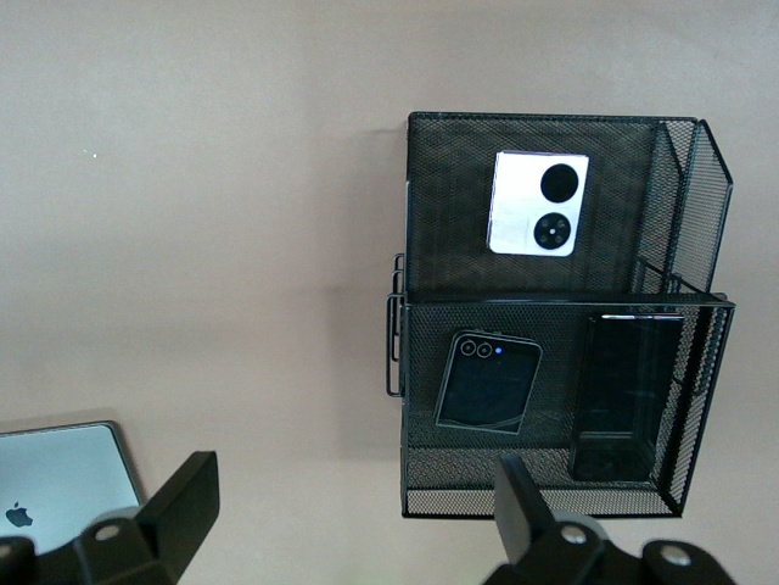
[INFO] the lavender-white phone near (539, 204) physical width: 0.074 meters.
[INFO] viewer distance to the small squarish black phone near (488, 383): 0.378 meters.
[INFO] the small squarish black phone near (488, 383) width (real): 0.072 meters.
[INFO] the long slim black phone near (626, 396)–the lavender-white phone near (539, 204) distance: 0.176 meters.
